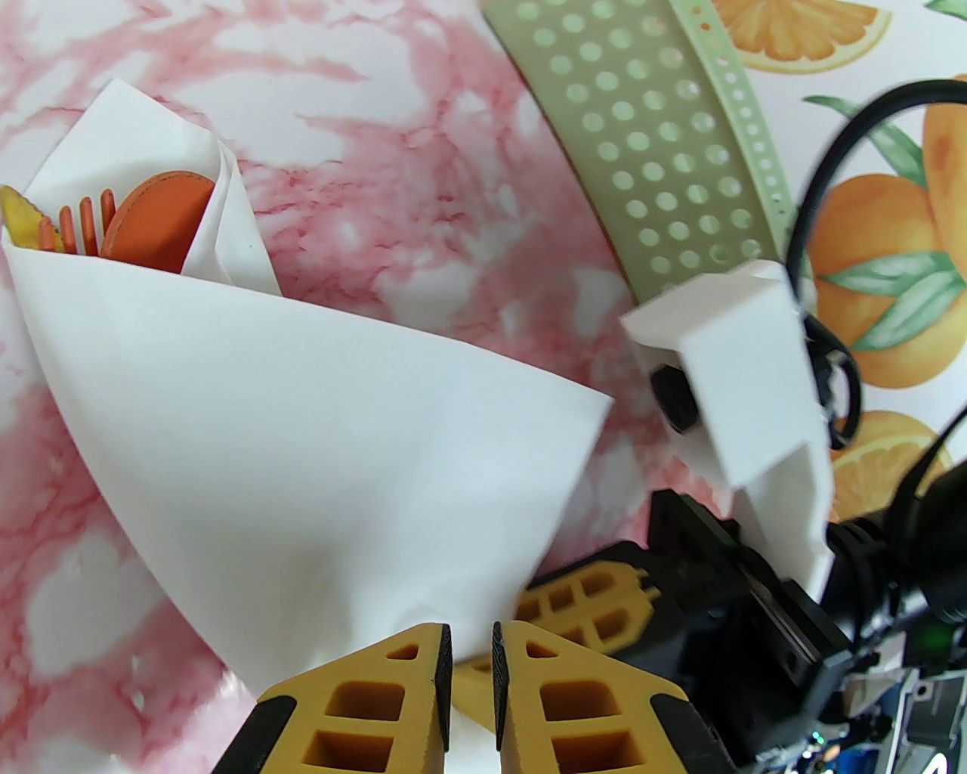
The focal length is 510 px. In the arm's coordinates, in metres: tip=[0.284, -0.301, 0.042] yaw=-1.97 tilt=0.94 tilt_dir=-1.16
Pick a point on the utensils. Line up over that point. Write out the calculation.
Utensils: at (143, 221)
Spot straight below the gripper: (353, 593)
Gap right in the picture ≈ -0.057 m
Gap up in the picture ≈ 0.077 m
Picture right, in the arm's axes = (cos(yaw), sin(yaw)) = (cos(-1.97), sin(-1.97)) = (-0.389, -0.921)
Picture up, in the arm's axes = (-sin(yaw), cos(yaw)) = (0.921, -0.389)
Move = gap right × picture right + gap up × picture up = -0.057 × (-0.389, -0.921) + 0.077 × (0.921, -0.389) = (0.093, 0.023) m
New position = tip + move = (0.284, -0.301) + (0.093, 0.023) = (0.377, -0.278) m
Length of the move = √(0.093² + 0.023²) = 0.096 m
Lined up already (within 0.02 m)? 0.096 ≥ 0.02, so no
